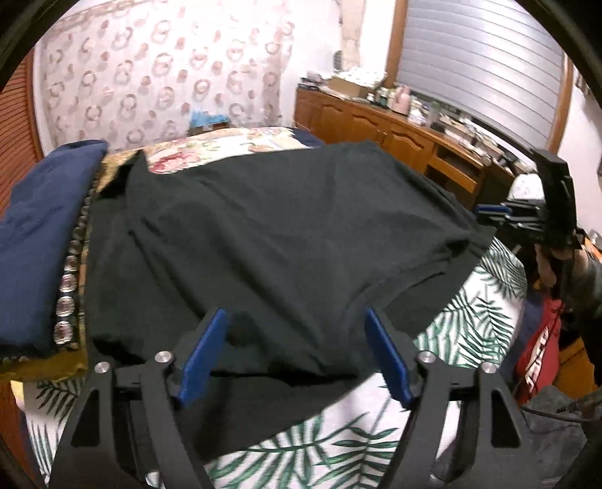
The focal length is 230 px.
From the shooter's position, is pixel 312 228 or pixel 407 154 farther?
pixel 407 154

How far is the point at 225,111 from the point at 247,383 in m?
2.146

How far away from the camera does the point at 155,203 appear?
0.655 feet

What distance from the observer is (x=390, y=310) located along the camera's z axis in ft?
0.605

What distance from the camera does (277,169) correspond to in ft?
1.146

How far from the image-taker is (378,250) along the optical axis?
0.779 feet

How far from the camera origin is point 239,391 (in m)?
0.126

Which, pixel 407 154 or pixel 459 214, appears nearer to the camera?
pixel 459 214

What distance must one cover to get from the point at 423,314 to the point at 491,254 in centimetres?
21.6

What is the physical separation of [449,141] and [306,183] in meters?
1.307

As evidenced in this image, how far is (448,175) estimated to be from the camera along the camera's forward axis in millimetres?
1058

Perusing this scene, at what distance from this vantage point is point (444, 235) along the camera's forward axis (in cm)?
27.1

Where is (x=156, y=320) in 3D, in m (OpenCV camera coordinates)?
(-0.097, 0.047, 0.137)

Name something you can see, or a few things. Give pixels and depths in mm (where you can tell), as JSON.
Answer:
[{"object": "black T-shirt", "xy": [270, 233], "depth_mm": 238}, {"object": "palm-leaf sheet", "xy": [470, 323], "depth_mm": 175}, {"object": "folded navy garment", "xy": [34, 240]}]

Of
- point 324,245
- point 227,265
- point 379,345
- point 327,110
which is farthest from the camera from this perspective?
point 327,110

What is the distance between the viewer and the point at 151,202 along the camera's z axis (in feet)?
0.653

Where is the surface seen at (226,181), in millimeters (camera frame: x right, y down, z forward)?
(-96, -101, 305)

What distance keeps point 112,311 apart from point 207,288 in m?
0.077
